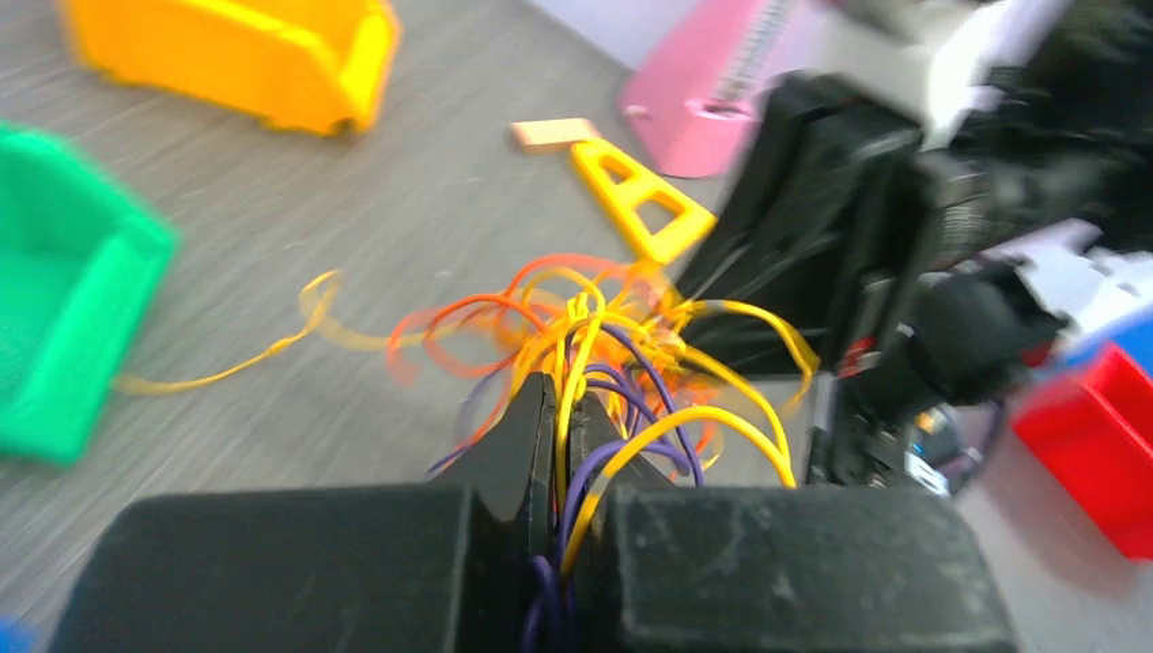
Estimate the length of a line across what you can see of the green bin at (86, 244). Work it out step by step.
True size ≈ 12.0 cm
Opposite edges: (88, 162), (88, 438)
Apparent size = 438 - 162 = 276 px
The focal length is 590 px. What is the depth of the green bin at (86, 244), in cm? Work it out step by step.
Depth = focal length × true size / apparent size = 590 × 12.0 / 276 = 25.7 cm
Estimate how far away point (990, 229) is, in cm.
20.7
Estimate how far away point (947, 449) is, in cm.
50.1
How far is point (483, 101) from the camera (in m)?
0.502
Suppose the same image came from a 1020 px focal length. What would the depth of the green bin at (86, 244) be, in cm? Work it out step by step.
Depth = focal length × true size / apparent size = 1020 × 12.0 / 276 = 44.3 cm
